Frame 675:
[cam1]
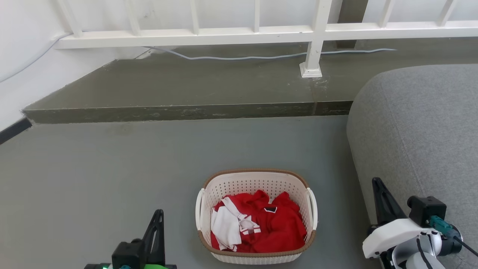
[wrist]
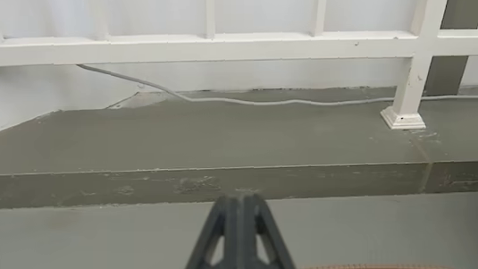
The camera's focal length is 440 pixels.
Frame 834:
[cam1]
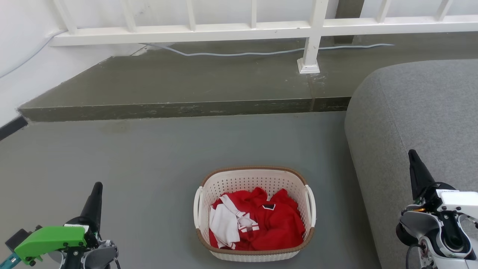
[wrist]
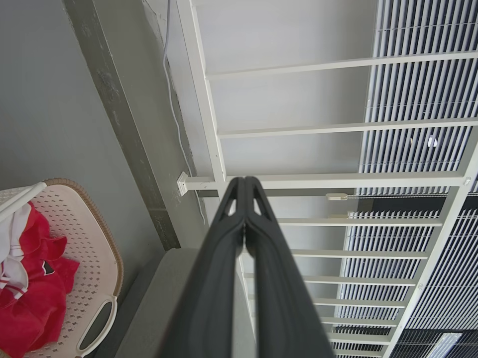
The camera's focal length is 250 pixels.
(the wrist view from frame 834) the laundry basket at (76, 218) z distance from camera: 0.450 metres.
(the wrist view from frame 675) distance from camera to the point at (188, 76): 1.089 metres.
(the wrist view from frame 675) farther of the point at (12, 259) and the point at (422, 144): The point at (422, 144).
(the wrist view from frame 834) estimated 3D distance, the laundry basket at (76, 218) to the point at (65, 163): 0.158 metres.
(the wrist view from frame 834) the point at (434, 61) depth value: 0.663 metres.
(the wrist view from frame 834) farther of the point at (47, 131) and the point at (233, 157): The point at (233, 157).
